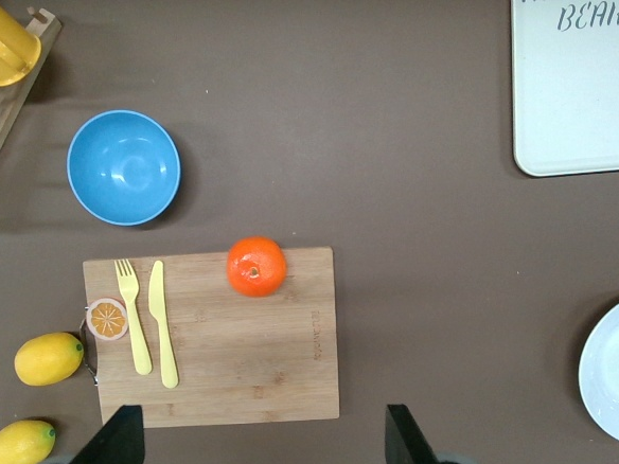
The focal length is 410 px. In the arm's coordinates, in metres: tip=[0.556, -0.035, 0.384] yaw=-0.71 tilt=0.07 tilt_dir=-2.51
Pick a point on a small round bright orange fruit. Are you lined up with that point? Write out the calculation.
Small round bright orange fruit: at (257, 262)
Where the gripper would land: (287, 266)
Error right in the picture: about -0.035 m
Error up in the picture: about 0.010 m
Picture right, in the arm's axes = (cos(yaw), sin(yaw)) = (cos(-0.71), sin(-0.71)) = (0.758, -0.652)
Picture up, in the arm's axes = (-sin(yaw), cos(yaw)) = (0.652, 0.758)
Move = error right * picture right + error up * picture up = -0.035 * (0.758, -0.652) + 0.010 * (0.652, 0.758) = (-0.020, 0.030) m
Goal = tip + move = (0.556, -0.035) + (-0.020, 0.030) = (0.536, -0.005) m
Length of the move = sqrt((-0.020)^2 + 0.030^2) = 0.036 m
Lined up (within 0.02 m)? 0.036 >= 0.02, so no
